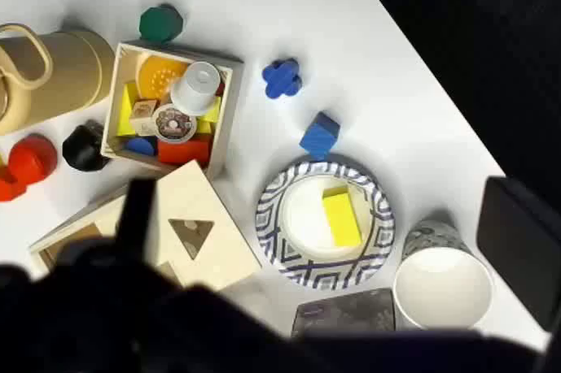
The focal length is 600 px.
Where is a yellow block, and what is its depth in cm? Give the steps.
Pixel: (343, 217)
Opposite edges: (333, 187), (349, 247)
Span in pixels = sqrt((349 - 333)**2 + (247 - 187)**2) = 62 px
Physical span ~ 6.9 cm
Depth = focal length * physical span / span in pixels = 600 * 6.9 / 62 = 66.8 cm
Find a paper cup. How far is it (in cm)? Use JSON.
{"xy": [443, 287], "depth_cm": 61.4}
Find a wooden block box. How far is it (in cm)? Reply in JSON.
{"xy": [221, 255], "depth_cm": 58.6}
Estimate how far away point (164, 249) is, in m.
0.600
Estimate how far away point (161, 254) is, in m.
0.602
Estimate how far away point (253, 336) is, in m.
0.087
